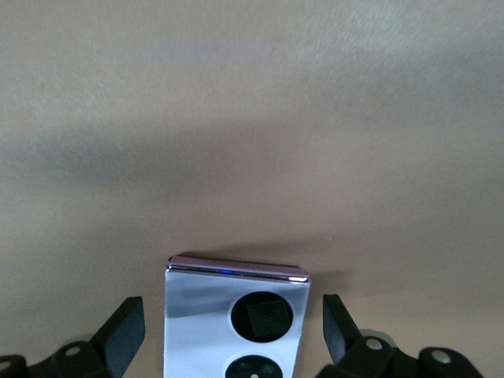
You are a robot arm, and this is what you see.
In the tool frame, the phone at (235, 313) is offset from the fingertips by 0.1 centimetres to the right, 0.0 centimetres down and 1.2 centimetres back.
